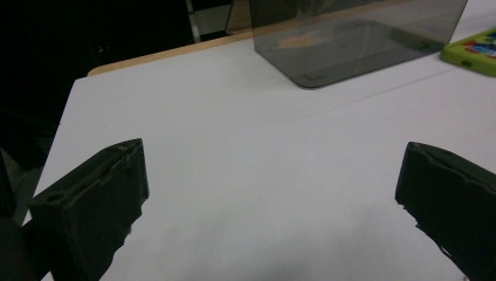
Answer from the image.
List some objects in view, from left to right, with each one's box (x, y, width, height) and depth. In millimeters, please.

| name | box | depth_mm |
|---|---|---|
| transparent gray plastic bin | [250, 0, 217, 88] | 258 |
| green toy | [441, 28, 55, 48] | 289 |

